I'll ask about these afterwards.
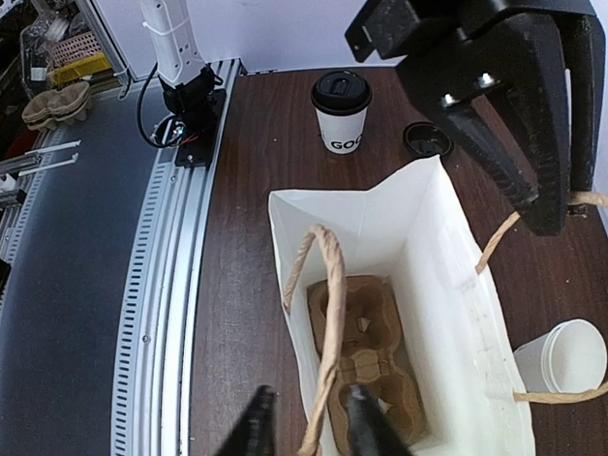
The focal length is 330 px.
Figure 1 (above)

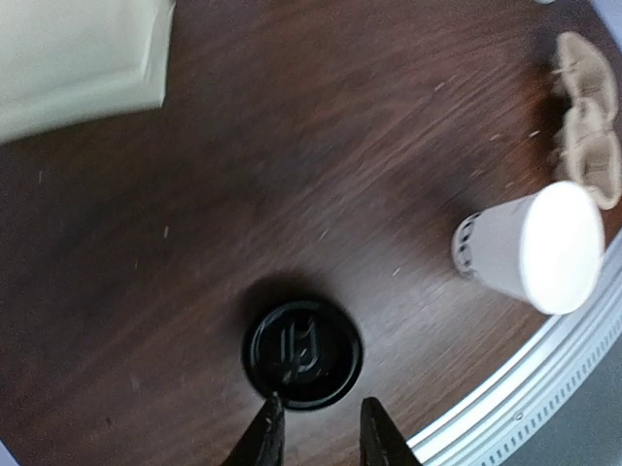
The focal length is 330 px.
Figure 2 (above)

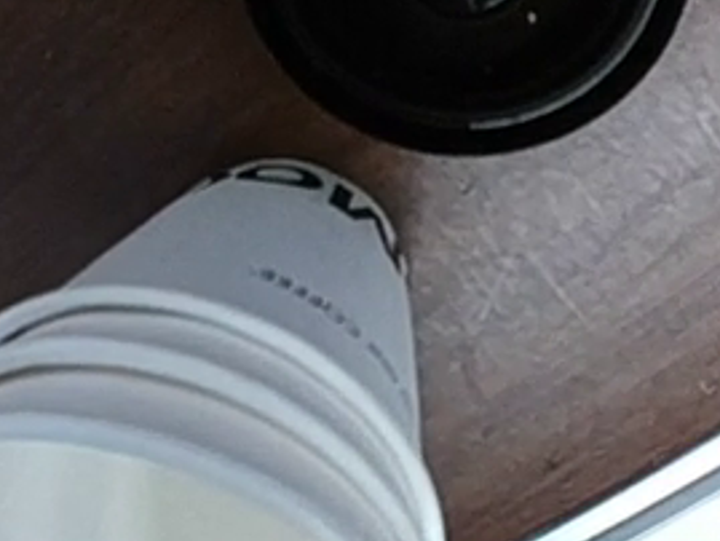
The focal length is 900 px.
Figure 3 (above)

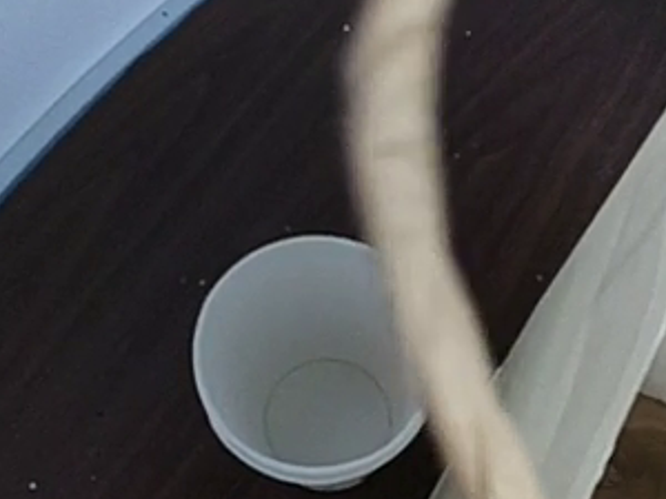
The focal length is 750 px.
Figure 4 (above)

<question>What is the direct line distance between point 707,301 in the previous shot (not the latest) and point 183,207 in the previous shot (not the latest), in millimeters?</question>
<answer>137</answer>
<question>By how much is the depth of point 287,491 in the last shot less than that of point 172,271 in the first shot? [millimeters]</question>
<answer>106</answer>
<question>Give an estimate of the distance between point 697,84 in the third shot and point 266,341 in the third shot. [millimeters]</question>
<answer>138</answer>
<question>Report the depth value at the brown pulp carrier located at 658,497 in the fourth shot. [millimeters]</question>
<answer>318</answer>
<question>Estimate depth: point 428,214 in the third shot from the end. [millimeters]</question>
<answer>277</answer>
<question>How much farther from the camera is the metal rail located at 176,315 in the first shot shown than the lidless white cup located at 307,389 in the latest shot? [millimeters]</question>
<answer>70</answer>
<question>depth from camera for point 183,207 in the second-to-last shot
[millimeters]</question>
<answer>176</answer>
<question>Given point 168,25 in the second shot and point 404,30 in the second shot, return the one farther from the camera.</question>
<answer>point 404,30 in the second shot</answer>
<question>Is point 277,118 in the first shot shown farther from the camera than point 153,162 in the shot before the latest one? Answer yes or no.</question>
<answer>yes</answer>
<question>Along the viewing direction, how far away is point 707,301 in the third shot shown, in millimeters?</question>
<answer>225</answer>
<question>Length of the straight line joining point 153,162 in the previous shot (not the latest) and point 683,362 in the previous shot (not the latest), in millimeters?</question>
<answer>151</answer>
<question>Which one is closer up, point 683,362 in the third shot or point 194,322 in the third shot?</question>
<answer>point 194,322 in the third shot</answer>
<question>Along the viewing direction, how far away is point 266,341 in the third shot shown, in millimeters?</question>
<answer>118</answer>
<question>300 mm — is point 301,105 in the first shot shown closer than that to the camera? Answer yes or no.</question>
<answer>no</answer>
